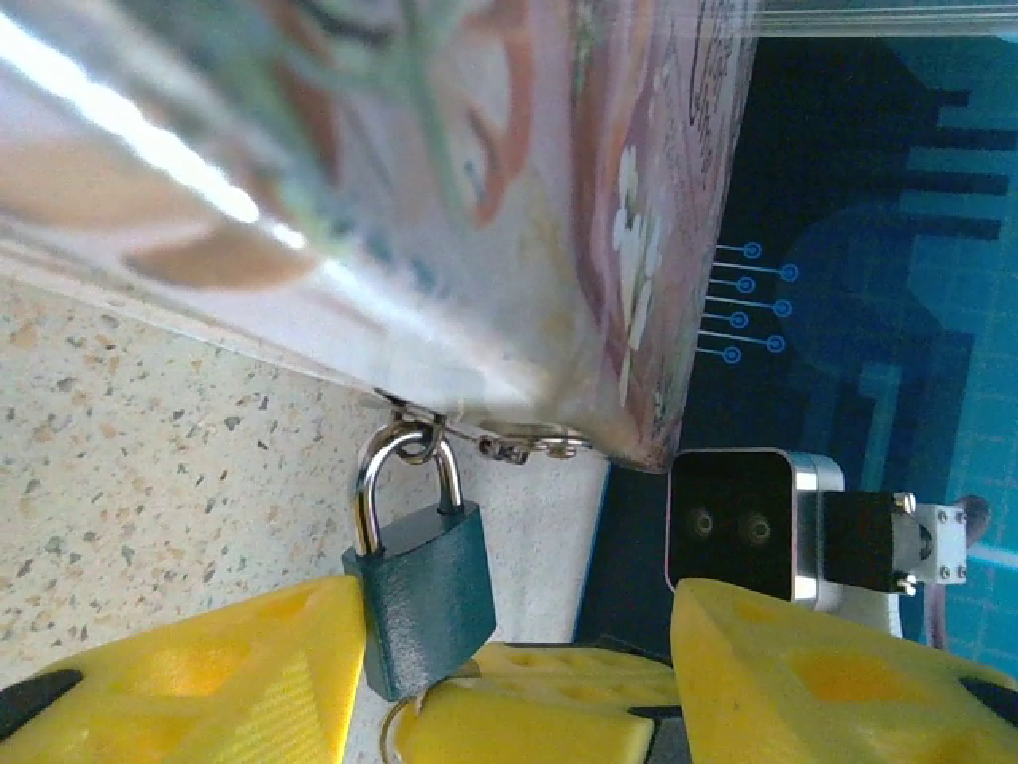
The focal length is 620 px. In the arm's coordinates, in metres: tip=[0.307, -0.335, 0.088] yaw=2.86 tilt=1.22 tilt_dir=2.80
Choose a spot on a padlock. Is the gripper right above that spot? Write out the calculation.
Padlock: pixel (422, 565)
Where the gripper would land: (418, 577)
Offset right in the image ~ 0.002 m
Offset up in the image ~ 0.002 m
Image right, in the arm's axes = (cos(yaw), sin(yaw)) = (cos(2.86), sin(2.86)) = (-0.961, 0.278)
Image up, in the arm's axes = (-sin(yaw), cos(yaw)) = (-0.278, -0.961)
Move = offset right * image right + offset up * image up = 0.002 * (-0.961, 0.278) + 0.002 * (-0.278, -0.961) = (-0.002, -0.001) m
Target = tip + move = (0.307, -0.335) + (-0.002, -0.001) = (0.305, -0.336) m
Distance to move = sqrt((-0.002)**2 + (-0.001)**2) = 0.002 m
Lined up (within 0.02 m)? 0.002 < 0.02, so yes
